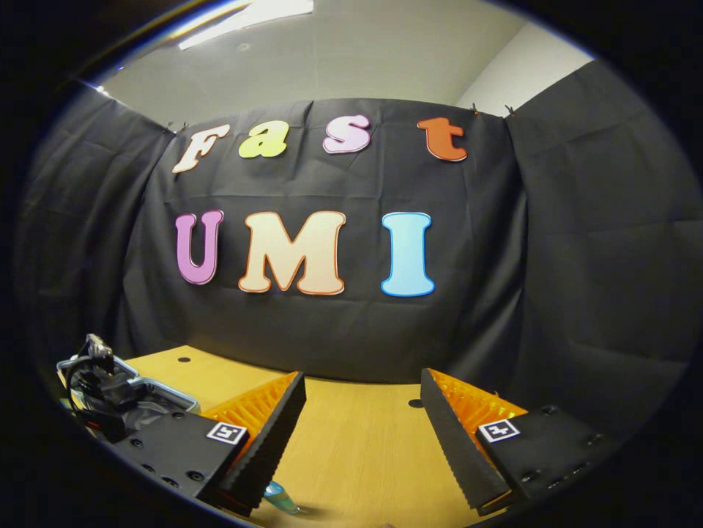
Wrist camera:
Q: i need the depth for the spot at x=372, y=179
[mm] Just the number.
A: 794
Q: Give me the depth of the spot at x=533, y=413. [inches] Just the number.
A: 2.3
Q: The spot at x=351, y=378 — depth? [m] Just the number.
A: 0.726
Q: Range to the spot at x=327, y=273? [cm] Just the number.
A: 73.9
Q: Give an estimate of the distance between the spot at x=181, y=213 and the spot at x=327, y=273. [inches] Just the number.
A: 28.5
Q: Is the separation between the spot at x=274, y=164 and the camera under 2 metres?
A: Yes.
